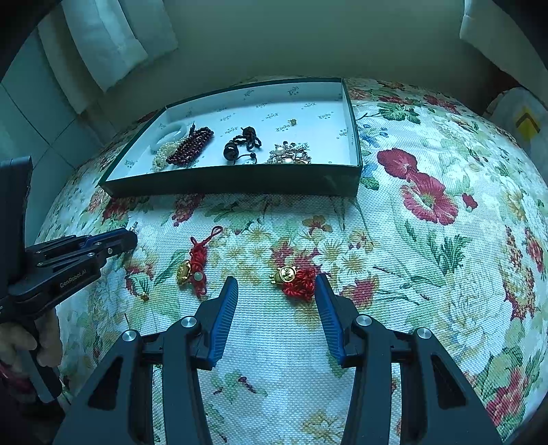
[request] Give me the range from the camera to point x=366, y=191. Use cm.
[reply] Around 17.0 cm
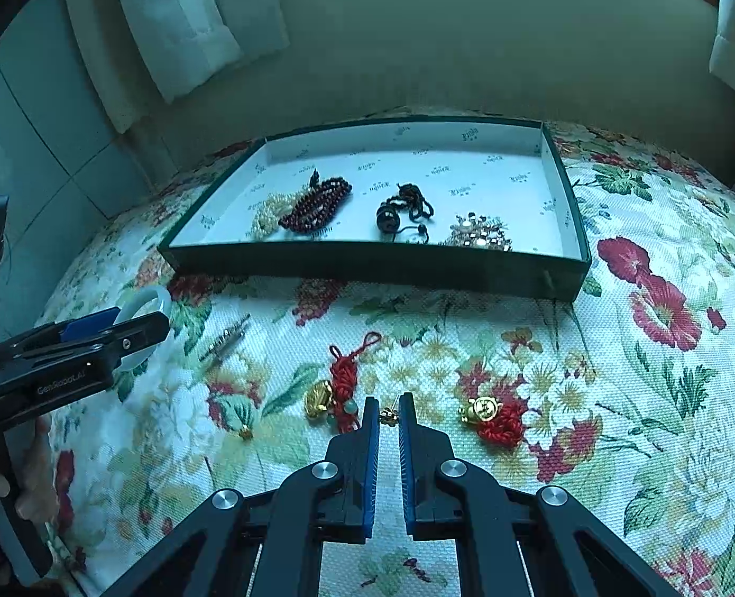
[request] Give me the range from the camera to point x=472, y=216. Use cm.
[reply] Around 21.2 cm
